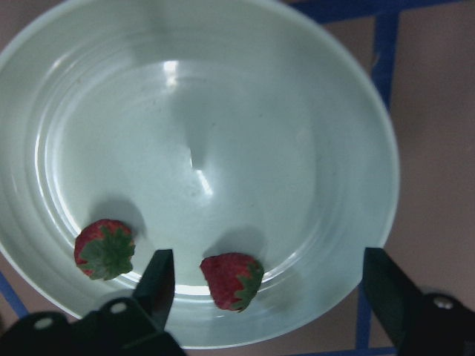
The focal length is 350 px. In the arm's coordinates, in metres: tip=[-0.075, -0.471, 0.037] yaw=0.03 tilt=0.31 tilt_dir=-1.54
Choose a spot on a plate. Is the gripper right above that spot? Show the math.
Plate: pixel (217, 125)
Spot straight below the gripper: (265, 213)
Offset right in the image ≈ -0.023 m
Offset up in the image ≈ 0.053 m
Image right, in the arm's axes = (cos(yaw), sin(yaw)) = (cos(0.03), sin(0.03)) = (1.000, 0.030)
Image up, in the arm's axes = (-sin(yaw), cos(yaw)) = (-0.030, 1.000)
Move = offset right · image right + offset up · image up = -0.023 · (1.000, 0.030) + 0.053 · (-0.030, 1.000) = (-0.025, 0.052) m
New position = tip + move = (-0.075, -0.471) + (-0.025, 0.052) = (-0.100, -0.419) m
Length of the move = √((-0.025)² + 0.052²) = 0.058 m
Lined up (within 0.02 m)? 0.058 ≥ 0.02, so no
